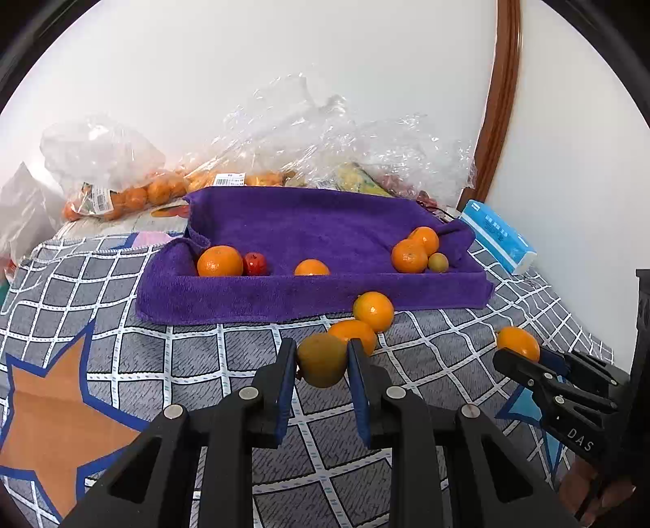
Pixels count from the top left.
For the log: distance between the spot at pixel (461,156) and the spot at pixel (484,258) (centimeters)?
27.1 centimeters
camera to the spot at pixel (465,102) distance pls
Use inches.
17.5 inches
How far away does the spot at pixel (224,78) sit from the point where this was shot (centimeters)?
30.5 centimeters
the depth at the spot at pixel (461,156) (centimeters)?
45.0 centimeters
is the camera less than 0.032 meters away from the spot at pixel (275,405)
No
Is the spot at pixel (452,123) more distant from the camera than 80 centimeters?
No
